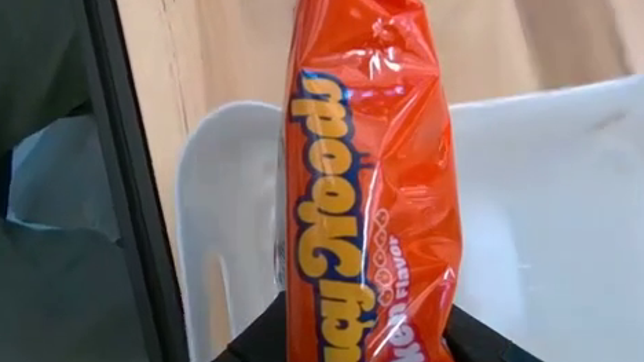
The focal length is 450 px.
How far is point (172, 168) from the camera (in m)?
0.210
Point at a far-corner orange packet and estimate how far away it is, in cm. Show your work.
Location: (372, 212)
Edges: (286, 235), (459, 233)
Apparent span = sqrt((459 - 286)^2 + (235 - 233)^2) = 173 px
True span ≈ 3.0 cm
Depth = focal length * true span / apparent span = 450 * 3.0 / 173 = 7.8 cm
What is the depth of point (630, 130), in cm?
20.3
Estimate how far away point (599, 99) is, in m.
0.204
